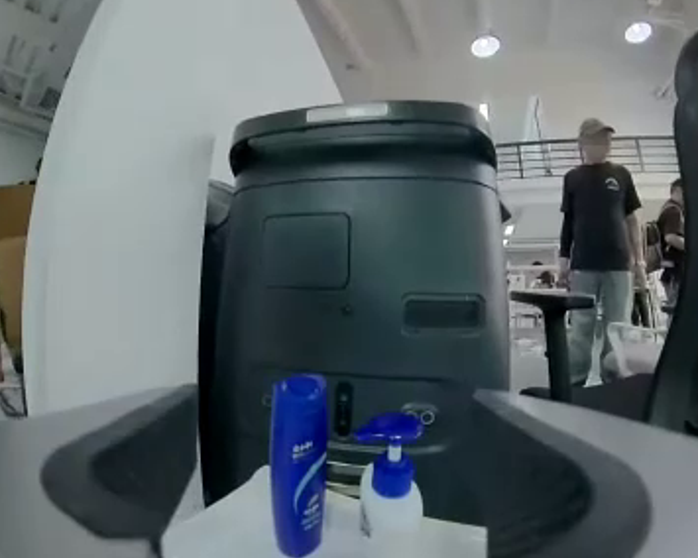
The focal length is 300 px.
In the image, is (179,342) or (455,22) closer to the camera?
(179,342)

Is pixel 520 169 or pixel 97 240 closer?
pixel 97 240

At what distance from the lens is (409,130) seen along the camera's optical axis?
1.419 feet

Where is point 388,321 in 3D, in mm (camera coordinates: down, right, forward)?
(66, 61, 458)

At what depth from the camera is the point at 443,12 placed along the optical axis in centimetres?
391.0

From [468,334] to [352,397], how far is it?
0.676 ft

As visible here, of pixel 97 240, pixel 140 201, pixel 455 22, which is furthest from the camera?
pixel 455 22

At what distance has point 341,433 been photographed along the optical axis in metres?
0.460

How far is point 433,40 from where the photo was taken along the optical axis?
14.681 feet

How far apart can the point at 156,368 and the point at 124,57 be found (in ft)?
1.561

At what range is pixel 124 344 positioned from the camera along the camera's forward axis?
35.2 cm

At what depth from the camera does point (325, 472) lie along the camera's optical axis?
25.8 centimetres

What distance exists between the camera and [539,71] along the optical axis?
13.803 ft

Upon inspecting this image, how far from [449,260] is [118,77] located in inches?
22.51

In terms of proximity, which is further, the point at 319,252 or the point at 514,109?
the point at 514,109

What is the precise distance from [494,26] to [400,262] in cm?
605.7

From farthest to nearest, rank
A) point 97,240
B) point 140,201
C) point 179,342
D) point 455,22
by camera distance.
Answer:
1. point 455,22
2. point 179,342
3. point 140,201
4. point 97,240

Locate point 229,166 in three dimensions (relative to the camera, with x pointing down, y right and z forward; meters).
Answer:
(-0.236, -0.252, 0.564)

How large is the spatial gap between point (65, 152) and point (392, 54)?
6.635 m

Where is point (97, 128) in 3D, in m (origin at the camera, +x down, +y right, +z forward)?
(-0.194, -0.334, 0.284)

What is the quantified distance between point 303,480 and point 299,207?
395mm

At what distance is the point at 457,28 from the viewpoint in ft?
13.525

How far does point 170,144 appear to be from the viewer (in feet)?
1.288
